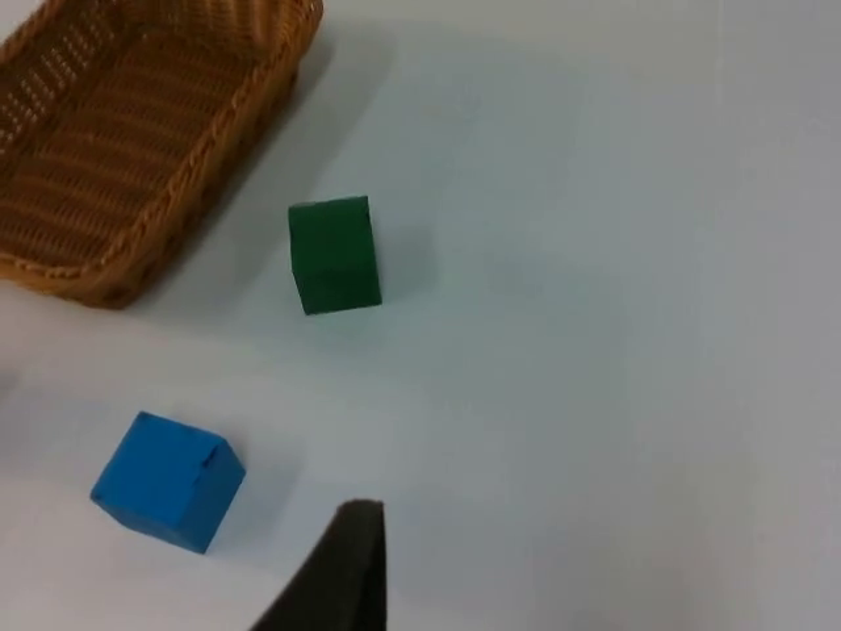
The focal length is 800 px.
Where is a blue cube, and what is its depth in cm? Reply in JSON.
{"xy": [171, 480], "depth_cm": 38.9}
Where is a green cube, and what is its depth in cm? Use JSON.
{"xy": [331, 235], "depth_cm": 46.7}
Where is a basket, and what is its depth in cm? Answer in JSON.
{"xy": [136, 101], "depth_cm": 59.0}
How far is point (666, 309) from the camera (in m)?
0.48
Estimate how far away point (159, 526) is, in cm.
38.6
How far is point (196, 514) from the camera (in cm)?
39.4
